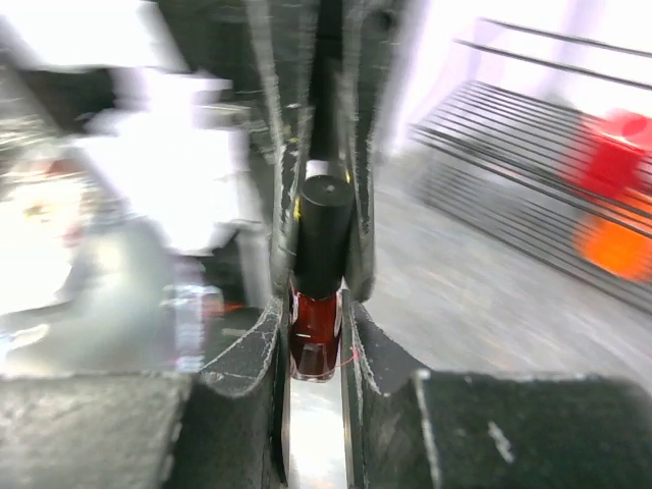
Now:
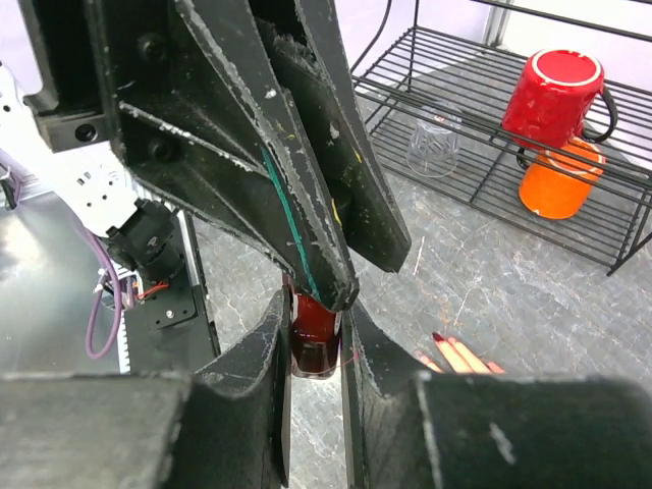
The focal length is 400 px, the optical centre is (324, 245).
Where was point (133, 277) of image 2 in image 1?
[213, 295]
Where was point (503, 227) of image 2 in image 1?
[571, 282]
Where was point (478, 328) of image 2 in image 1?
hidden
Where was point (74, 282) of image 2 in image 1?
[160, 297]
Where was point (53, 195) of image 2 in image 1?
[150, 220]
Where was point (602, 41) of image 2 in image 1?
out of view
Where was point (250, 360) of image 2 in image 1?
on the gripper
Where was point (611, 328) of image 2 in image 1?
out of view
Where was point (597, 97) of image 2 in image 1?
out of view
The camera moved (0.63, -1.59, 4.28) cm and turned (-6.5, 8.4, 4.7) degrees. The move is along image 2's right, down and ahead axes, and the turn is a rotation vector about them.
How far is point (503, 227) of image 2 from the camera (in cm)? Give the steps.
In image 1: (571, 282)
Lens distortion: small
Without the rotation = (571, 282) rotated by (6.5, -8.4, -4.7) degrees = (496, 219)
Shift in y = 219 - 227 = -8 px, too small to triangulate
Depth by eye ≈ 59.8 cm
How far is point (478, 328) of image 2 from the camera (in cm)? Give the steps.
In image 1: hidden, so can't triangulate
Depth by eye ≈ 52.4 cm
